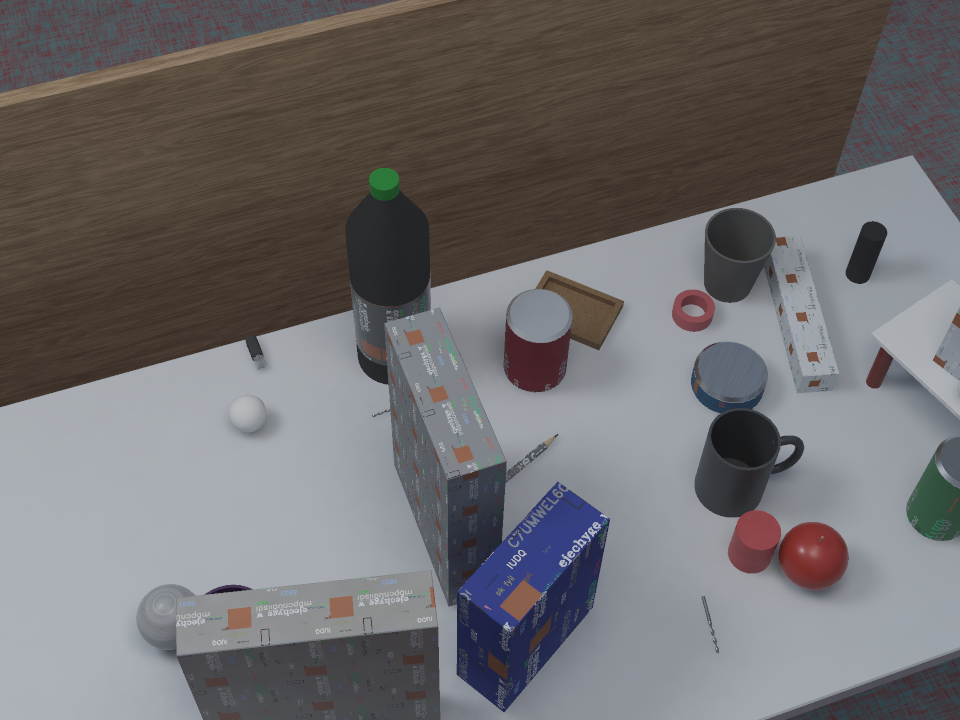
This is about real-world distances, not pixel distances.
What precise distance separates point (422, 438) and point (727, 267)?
19.77 inches

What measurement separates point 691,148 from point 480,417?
30.45 inches

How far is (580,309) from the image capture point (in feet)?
5.599

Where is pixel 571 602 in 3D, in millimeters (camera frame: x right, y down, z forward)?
(90, 239, 1391)

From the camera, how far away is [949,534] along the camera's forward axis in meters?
1.525

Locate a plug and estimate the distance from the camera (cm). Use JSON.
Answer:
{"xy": [255, 351], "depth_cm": 165.1}

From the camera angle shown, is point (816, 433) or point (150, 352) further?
point (150, 352)

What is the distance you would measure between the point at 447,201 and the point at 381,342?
1.084 ft

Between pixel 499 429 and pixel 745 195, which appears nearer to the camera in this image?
pixel 499 429

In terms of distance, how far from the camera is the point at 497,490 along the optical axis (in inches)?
51.71

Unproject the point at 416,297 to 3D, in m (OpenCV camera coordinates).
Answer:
(-0.069, -0.067, 1.523)

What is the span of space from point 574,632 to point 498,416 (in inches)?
10.87

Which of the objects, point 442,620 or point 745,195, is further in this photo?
point 745,195

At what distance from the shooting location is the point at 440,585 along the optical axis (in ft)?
4.927

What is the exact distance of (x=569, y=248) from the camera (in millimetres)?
2019

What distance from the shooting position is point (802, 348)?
1638 millimetres

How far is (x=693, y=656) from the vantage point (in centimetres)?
146.3

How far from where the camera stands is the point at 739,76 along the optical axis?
1.841 metres
